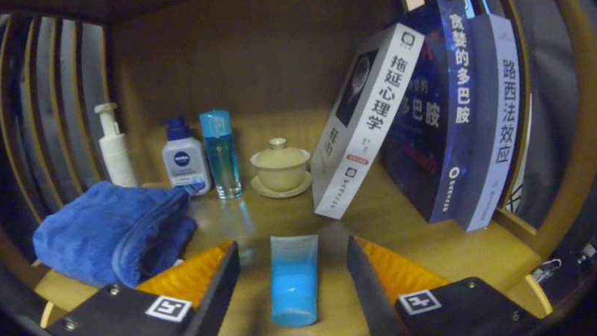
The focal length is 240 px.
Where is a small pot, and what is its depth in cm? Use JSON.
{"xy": [278, 162], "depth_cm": 30.6}
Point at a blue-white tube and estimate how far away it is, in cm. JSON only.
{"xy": [298, 277], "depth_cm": 15.5}
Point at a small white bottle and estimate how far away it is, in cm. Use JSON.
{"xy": [183, 153], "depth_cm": 31.9}
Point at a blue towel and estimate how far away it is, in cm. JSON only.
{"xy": [114, 238], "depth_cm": 14.8}
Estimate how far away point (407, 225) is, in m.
0.240
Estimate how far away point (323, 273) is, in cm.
18.8
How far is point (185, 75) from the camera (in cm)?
34.6
